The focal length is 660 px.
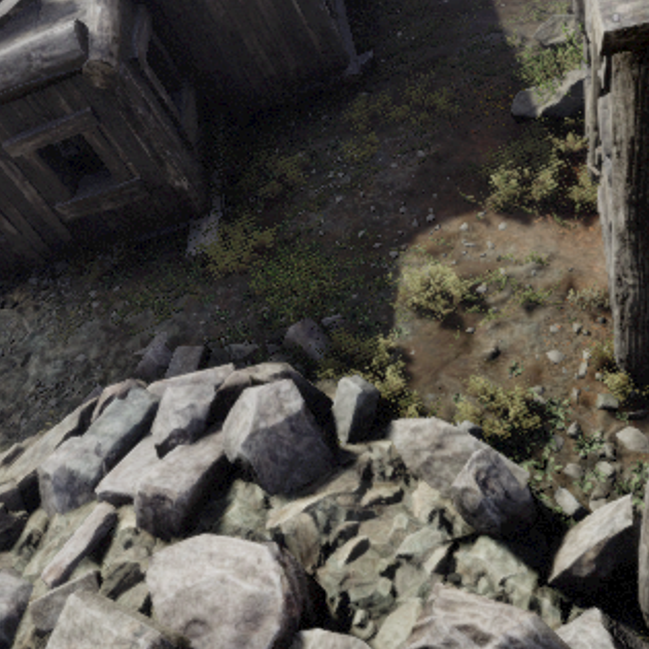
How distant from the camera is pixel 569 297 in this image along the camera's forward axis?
21.8 ft

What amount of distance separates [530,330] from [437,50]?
5588mm

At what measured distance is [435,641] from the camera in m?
4.69

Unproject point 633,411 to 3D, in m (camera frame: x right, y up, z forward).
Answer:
(2.63, -0.68, 5.94)

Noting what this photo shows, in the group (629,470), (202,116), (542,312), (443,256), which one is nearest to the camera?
(629,470)

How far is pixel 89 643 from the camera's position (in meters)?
4.77

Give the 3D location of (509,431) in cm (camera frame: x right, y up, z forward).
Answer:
(162, -89, 611)

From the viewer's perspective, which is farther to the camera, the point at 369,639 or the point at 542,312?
the point at 542,312

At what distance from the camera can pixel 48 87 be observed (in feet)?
24.5

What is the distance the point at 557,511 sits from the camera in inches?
222

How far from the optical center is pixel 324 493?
5.59 m

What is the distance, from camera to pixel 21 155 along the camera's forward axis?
812 centimetres

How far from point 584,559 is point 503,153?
5098 mm

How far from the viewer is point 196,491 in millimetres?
5544

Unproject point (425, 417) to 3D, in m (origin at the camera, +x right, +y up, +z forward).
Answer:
(0.93, -0.81, 6.40)

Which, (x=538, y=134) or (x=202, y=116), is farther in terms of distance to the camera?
(x=202, y=116)

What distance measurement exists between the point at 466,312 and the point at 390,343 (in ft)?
2.81

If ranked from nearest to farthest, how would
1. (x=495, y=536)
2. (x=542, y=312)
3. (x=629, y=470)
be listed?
(x=495, y=536), (x=629, y=470), (x=542, y=312)

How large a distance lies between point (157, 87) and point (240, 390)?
435 cm

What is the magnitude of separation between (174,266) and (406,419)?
433cm

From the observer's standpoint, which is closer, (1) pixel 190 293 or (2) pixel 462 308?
(2) pixel 462 308

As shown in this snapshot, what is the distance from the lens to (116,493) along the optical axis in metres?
5.94

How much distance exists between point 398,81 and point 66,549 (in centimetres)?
774
